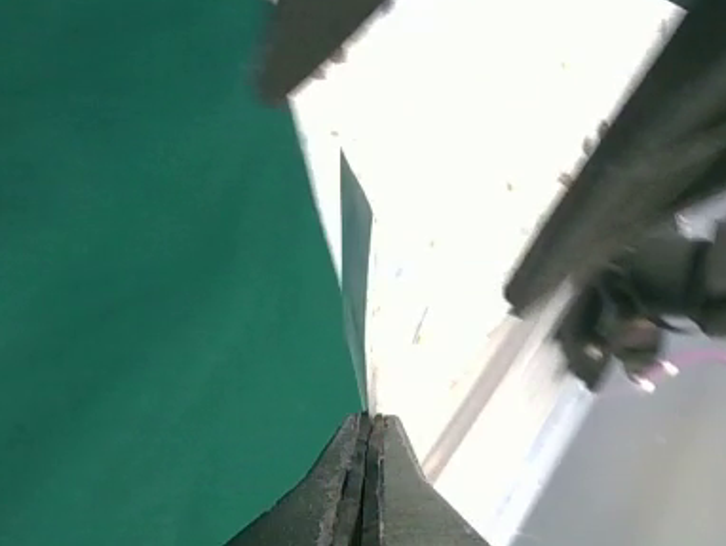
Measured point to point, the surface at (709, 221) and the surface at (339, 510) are 555 mm apart.
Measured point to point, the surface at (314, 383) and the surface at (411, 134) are 151 mm apart.
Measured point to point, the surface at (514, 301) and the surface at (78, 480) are 212 mm apart.
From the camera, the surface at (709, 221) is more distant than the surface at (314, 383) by 194 mm.
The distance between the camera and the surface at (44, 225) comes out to 283 mm.
